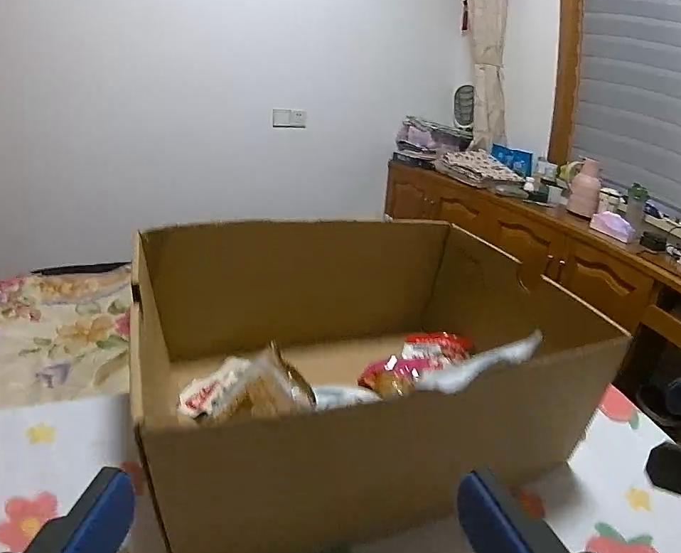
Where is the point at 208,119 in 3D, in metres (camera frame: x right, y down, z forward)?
(-0.575, -0.736, 1.840)

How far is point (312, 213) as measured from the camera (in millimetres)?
2275

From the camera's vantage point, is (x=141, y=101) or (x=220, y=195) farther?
(x=220, y=195)

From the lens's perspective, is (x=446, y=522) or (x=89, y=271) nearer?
(x=446, y=522)

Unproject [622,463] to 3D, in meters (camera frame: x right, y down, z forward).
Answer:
(0.256, 0.150, 0.301)

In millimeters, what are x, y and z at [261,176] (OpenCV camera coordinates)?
(-371, -494, 2074)

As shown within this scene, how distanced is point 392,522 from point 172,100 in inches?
76.06

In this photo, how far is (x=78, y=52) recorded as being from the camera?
1.43m

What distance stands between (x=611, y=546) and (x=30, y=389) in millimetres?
878

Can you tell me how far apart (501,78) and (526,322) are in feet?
6.71

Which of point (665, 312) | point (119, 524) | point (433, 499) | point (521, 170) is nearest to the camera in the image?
point (119, 524)

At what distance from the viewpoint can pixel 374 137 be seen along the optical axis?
2.26m

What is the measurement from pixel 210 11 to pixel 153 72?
37.5 centimetres

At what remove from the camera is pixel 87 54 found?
4.783 feet

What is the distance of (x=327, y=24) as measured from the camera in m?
1.90

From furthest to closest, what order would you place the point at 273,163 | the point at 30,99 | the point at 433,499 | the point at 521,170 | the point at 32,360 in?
the point at 273,163
the point at 521,170
the point at 30,99
the point at 32,360
the point at 433,499

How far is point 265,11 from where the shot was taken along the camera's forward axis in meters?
1.74

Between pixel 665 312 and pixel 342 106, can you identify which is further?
pixel 342 106

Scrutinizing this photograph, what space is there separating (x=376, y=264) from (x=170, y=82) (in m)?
1.72

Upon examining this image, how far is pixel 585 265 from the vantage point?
134.0 centimetres

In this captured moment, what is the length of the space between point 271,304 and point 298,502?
0.763 ft

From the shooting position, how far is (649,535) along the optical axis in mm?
225

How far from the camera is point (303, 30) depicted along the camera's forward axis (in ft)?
6.11
